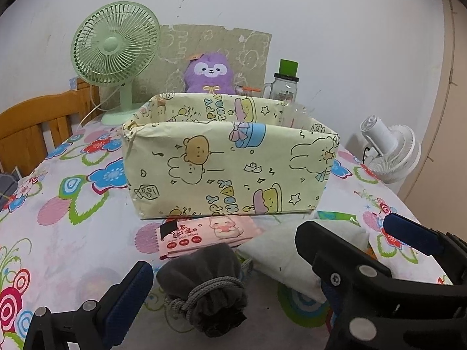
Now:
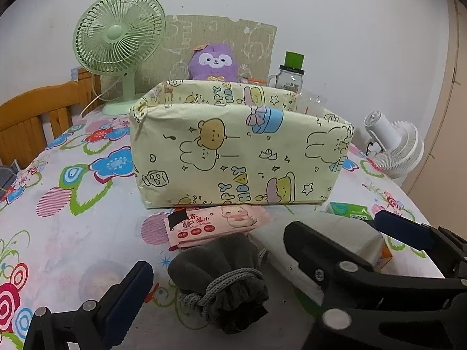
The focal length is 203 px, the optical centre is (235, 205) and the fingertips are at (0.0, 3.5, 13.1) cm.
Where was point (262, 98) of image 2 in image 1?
[253, 109]
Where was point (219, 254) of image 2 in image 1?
[202, 263]
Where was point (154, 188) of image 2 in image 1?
[146, 200]
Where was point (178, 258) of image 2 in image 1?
[166, 266]
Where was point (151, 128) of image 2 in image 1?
[140, 146]
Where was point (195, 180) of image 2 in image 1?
[184, 193]
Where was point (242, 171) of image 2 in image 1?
[228, 184]
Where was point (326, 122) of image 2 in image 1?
[309, 133]
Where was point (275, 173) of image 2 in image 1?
[260, 185]
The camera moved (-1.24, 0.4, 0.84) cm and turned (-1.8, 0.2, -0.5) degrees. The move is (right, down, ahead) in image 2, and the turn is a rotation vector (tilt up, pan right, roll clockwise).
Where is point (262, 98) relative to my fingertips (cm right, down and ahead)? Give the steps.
In image 1: (253, 109)
Lens distortion: too large to triangulate
Estimated depth ≈ 26.0 cm
Right of the camera ≈ 3.9 cm
Down from the camera ≈ -15.4 cm
Offset = (right, down, depth) - fingertips = (3.9, -15.4, 26.0) - (0.0, 3.5, 13.1) = (3.9, -18.9, 12.9) cm
Is that point where the fingertips would close? no
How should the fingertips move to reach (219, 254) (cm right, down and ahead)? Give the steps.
In image 1: (202, 263)
Lens distortion: small
Without the rotation = (202, 263) rotated by (1.8, -0.2, 0.5) degrees = (201, 256)
Parallax in x = 201 - 219 = -18 px
Pixels from centre = 201 - 235 = -34 px
Depth = (focal length × move right - pixels from centre × move ahead) / parallax = (203 × (-1.24) - (-34) × 0.84) / (-18) = (-251.72 - (-28.56)) / (-18) = -223.16 / (-18) = 12.4 cm
Right of the camera ≈ -1.1 cm
Down from the camera ≈ 3.1 cm
Offset = (right, down, depth) - fingertips = (-1.1, 3.1, 12.4) - (0.0, 3.5, 13.1) = (-1.1, -0.4, -0.7) cm
Is that point where the fingertips would close? yes
